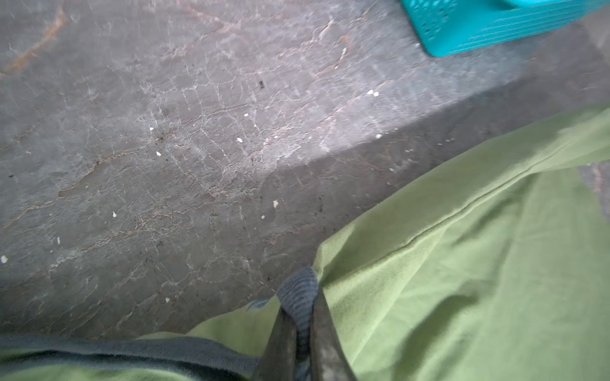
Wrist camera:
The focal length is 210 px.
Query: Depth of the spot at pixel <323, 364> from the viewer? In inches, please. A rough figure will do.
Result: Around 2 in
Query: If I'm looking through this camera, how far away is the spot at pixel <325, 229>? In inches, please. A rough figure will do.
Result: Around 8 in
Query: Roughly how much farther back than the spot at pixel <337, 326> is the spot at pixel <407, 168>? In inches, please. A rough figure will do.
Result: Around 4 in
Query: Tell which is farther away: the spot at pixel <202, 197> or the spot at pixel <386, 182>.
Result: The spot at pixel <386, 182>
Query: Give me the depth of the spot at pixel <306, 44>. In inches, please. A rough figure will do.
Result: Around 10 in
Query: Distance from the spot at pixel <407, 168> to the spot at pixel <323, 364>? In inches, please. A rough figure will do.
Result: Around 9 in
